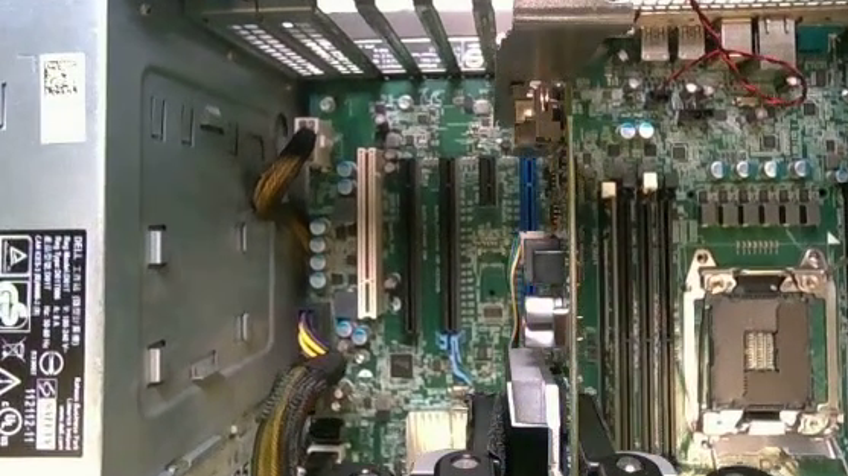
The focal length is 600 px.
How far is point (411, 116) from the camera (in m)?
0.317
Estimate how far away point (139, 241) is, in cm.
18.7
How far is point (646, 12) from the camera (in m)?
0.279
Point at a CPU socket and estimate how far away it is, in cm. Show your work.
Position in the image: (754, 342)
Endpoints: (761, 268), (761, 440)
Apparent span = 440 − 268 = 172 px
Actual span ≈ 8.5 cm
Distance from the camera = focal length × actual span / apparent span = 600 × 8.5 / 172 = 29.7 cm
